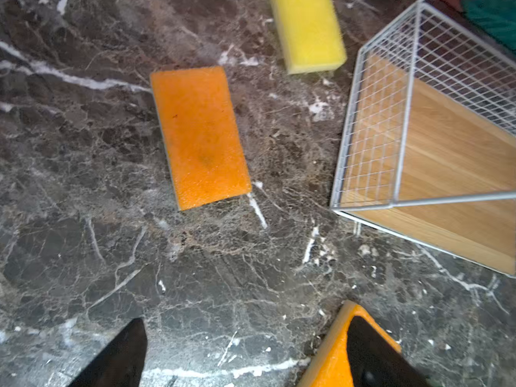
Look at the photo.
Could a parallel gripper set to 10 cm close around the orange sponge seen at 209,173? Answer yes or no.
yes
Checking: how far is the orange sponge seen at 209,173 from my camera right now? I need it in centimeters.
roughly 23.2 cm
Whats the length of the orange sponge seen at 209,173
I need it in centimeters.
roughly 11.4 cm
